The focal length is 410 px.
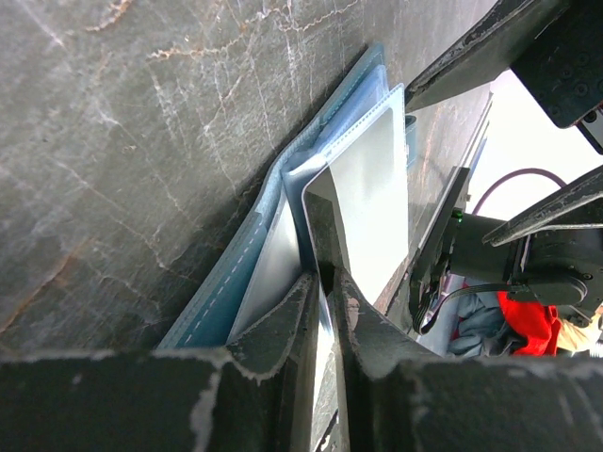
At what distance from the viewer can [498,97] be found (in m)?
0.588

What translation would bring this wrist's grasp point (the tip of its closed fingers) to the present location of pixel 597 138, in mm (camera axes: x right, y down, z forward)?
(127, -59, 27)

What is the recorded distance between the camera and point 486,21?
144mm

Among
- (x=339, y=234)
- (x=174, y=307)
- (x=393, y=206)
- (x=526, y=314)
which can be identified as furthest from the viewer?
(x=526, y=314)

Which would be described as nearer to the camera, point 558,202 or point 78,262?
point 78,262

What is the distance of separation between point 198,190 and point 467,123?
39.9 centimetres

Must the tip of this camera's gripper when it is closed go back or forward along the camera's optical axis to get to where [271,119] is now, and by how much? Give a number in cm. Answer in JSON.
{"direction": "back", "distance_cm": 3.5}

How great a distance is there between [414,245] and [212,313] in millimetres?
240

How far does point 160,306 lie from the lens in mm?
92

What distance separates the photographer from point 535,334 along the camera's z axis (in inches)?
26.33

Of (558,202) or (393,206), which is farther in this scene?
(393,206)

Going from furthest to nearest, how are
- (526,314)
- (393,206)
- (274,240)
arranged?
(526,314), (393,206), (274,240)

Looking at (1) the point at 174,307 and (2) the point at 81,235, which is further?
(1) the point at 174,307

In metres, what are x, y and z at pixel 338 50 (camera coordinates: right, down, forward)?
(0.013, -0.060, 0.138)

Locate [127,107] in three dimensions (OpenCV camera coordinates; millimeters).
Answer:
(-31, -21, 75)

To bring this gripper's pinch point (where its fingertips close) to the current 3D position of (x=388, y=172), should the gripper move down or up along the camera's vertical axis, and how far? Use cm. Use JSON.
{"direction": "up", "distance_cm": 4.0}

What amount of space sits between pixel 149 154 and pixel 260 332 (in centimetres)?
4.3

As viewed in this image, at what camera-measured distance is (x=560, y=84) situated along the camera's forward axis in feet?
0.575

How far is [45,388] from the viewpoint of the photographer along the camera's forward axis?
33mm

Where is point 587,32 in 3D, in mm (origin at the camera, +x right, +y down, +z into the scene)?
(119, -81, 160)

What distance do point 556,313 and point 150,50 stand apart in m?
0.804

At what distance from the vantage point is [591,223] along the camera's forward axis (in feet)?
0.524

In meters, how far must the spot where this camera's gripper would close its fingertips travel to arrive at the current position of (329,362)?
0.067

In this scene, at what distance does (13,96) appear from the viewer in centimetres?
5.9

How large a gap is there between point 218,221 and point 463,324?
2.435 feet

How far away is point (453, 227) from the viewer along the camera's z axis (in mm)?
376

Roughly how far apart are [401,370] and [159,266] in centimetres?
6.9
